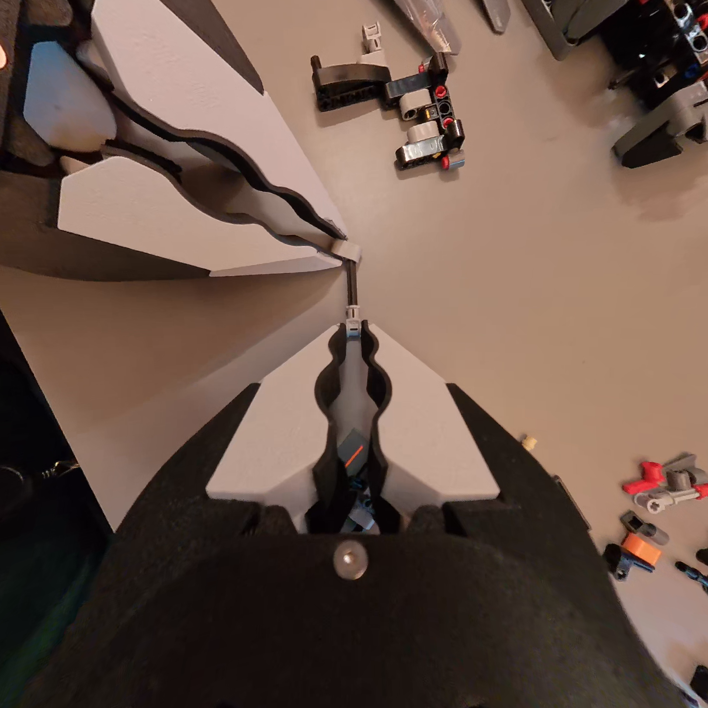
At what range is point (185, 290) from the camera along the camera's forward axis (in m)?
0.155

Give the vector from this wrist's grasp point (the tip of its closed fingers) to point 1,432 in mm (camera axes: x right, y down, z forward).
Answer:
(-193, 58, 10)

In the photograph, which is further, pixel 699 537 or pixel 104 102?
pixel 699 537

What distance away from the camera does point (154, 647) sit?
0.132 feet

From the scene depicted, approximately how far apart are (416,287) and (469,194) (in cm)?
5.6

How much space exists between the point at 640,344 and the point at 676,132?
96 millimetres

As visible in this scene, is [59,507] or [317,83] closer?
[317,83]

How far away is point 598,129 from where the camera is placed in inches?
6.15

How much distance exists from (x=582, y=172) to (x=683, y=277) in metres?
0.077

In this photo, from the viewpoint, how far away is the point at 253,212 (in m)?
0.155

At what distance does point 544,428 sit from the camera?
0.515ft

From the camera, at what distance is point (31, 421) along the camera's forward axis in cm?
17.5

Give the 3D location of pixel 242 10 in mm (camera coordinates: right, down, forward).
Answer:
(-58, -178, 154)

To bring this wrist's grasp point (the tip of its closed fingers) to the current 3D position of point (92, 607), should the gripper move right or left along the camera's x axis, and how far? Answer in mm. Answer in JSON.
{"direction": "left", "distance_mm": 42}

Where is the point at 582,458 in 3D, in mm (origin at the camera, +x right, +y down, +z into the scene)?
(120, 55, 157)

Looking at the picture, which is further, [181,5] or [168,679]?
[181,5]

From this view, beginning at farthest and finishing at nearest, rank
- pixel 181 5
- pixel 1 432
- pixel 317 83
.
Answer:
pixel 1 432
pixel 317 83
pixel 181 5

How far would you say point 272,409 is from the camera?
0.084 meters

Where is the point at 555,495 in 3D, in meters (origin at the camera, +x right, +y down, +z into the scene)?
(0.043, 0.030, 0.064)

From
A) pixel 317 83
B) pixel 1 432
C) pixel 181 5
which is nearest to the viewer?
pixel 181 5

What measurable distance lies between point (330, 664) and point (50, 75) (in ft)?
0.479

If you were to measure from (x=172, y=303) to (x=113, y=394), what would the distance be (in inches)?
2.21

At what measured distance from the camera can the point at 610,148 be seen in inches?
6.16

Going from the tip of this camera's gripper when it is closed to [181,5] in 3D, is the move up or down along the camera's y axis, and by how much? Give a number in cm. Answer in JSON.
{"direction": "up", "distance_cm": 7.7}

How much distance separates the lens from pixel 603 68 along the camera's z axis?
0.512ft

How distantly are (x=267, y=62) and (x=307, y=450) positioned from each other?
19.7 cm

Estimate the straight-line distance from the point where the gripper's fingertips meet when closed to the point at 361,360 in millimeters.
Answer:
19
